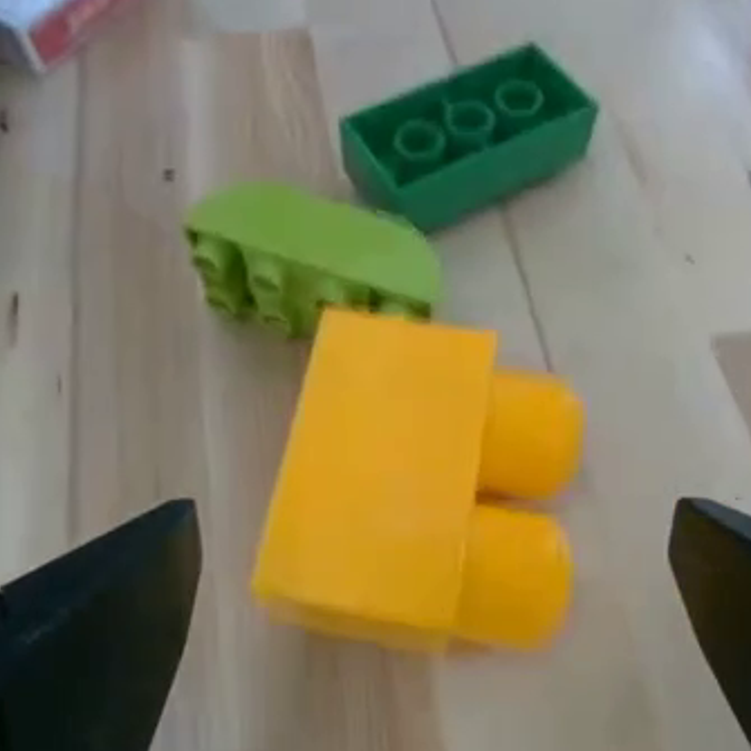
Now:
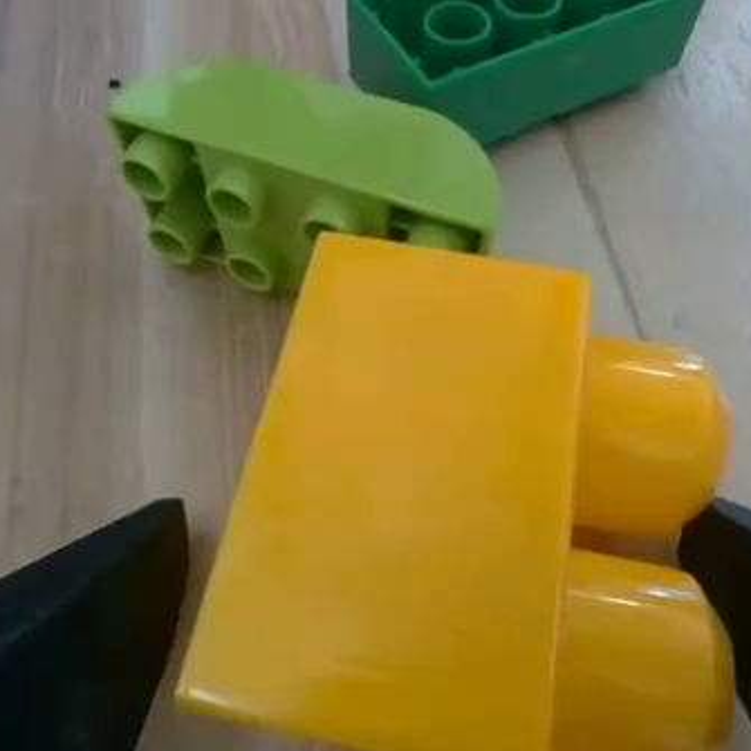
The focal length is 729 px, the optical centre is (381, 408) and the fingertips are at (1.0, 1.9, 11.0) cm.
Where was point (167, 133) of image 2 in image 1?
[220, 237]
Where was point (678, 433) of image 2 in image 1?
[552, 434]
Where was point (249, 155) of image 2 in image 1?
[276, 253]
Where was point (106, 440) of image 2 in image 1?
[183, 442]
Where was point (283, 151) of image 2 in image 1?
[298, 250]
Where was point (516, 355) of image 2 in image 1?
[449, 388]
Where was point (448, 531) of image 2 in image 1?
[402, 497]
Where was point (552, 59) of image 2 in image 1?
[486, 166]
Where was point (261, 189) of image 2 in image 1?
[284, 273]
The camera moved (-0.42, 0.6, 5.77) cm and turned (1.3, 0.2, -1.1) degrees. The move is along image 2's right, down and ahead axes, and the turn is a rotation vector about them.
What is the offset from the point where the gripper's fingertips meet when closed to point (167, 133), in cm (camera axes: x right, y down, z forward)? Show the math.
In image 1: (220, 237)
Lens distortion: small
With the camera's turn undone = (220, 237) rotated by (-1.3, -0.2, 1.1) degrees = (221, 251)
Shift in y = 251 - 133 = 118 px
Pixels from centre = 251 - 408 = -157 px
Depth = (focal length * move down - pixels from centre * move ahead) / shift = (729 * 0.6 - (-157) * 5.77) / 118 = (437.4 - (-905.89)) / 118 = 1343.29 / 118 = 11.4 cm
Right of the camera = (x - centre x) * depth / focal length = (167 - 381) * 11.4 / 729 = -3.3 cm
Down from the camera = (y - centre y) * depth / focal length = (133 - 408) * 11.4 / 729 = -4.3 cm
From the fingertips = (right, down, depth) - fingertips = (-3.3, -4.3, 11.4) - (1.0, 1.9, 11.0) = (-4.3, -6.2, 0.4) cm
Between the fingers? no
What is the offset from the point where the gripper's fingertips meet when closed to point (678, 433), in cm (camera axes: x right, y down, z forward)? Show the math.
In image 1: (552, 434)
Lens distortion: small
With the camera's turn undone = (552, 434) rotated by (-1.3, -0.2, 1.1) degrees = (549, 454)
Shift in x = 549 - 678 = -129 px
Pixels from centre = 549 - 381 = 168 px
Depth = (focal length * move right - pixels from centre * move ahead) / shift = (729 * (-0.42) - 168 * 5.77) / (-129) = (-306.18 - 969.36) / (-129) = -1275.54 / (-129) = 9.9 cm
Right of the camera = (x - centre x) * depth / focal length = (678 - 381) * 9.9 / 729 = 4.0 cm
Down from the camera = (y - centre y) * depth / focal length = (433 - 408) * 9.9 / 729 = 0.3 cm
From the fingertips = (right, down, depth) - fingertips = (4.0, 0.3, 9.9) - (1.0, 1.9, 11.0) = (3.0, -1.6, -1.1) cm
Between the fingers? maybe
